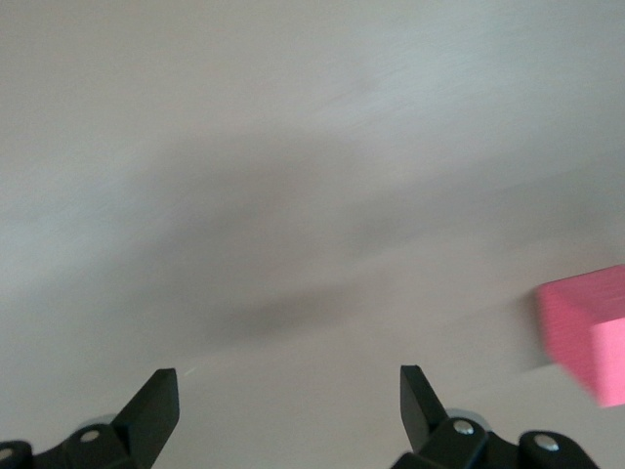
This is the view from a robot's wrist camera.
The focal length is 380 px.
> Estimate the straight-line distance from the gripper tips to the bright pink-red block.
Approx. 19.6 cm
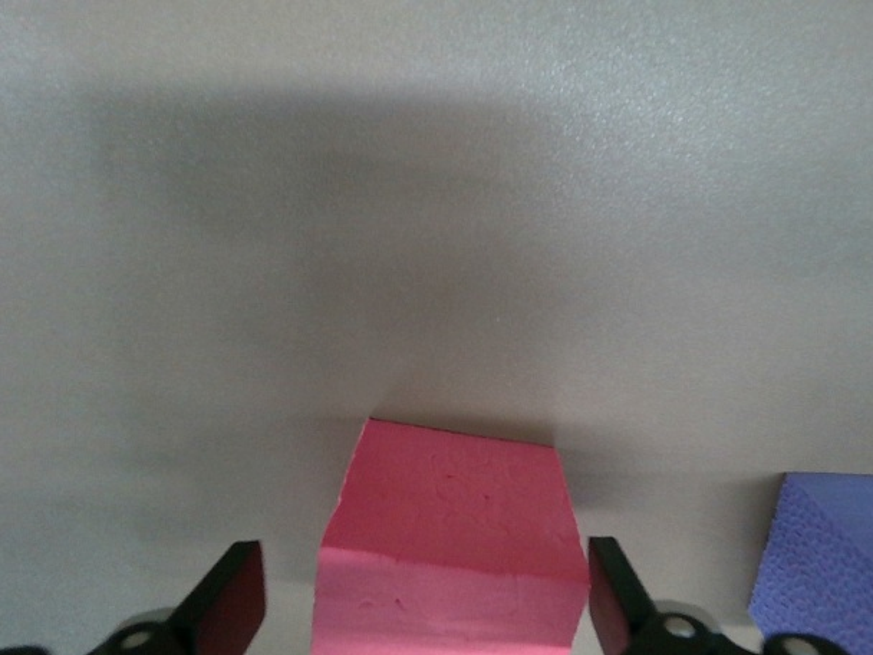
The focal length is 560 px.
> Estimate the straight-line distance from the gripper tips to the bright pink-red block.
Approx. 4.6 cm
